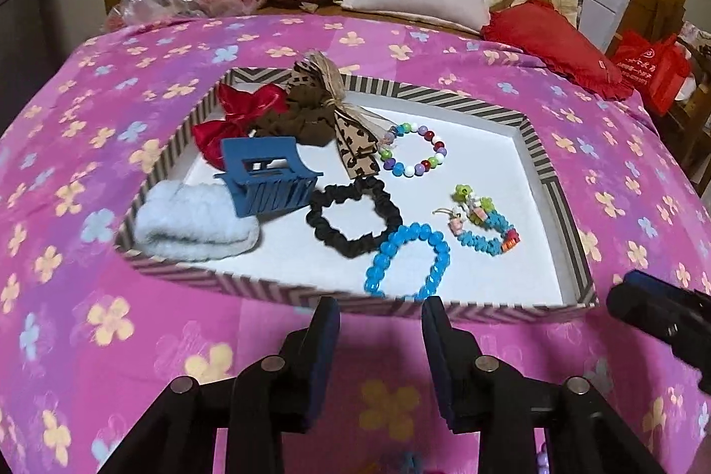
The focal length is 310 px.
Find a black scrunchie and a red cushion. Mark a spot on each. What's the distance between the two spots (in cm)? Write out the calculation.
Black scrunchie: pixel (369, 186), depth ~ 22.9 cm
Red cushion: pixel (533, 27), depth ~ 59.4 cm
Difference across the image ~ 61.3 cm
Depth difference = 59.4 - 22.9 = 36.5 cm
Straight-line distance = sqrt(difference across the image**2 + depth difference**2) = sqrt(61.3**2 + 36.5**2) = 71.3 cm
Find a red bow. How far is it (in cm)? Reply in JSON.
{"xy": [243, 109], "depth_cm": 25.3}
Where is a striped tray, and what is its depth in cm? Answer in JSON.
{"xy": [581, 293], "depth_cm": 19.3}
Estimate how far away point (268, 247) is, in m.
0.20
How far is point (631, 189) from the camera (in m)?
0.34
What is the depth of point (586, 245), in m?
0.26
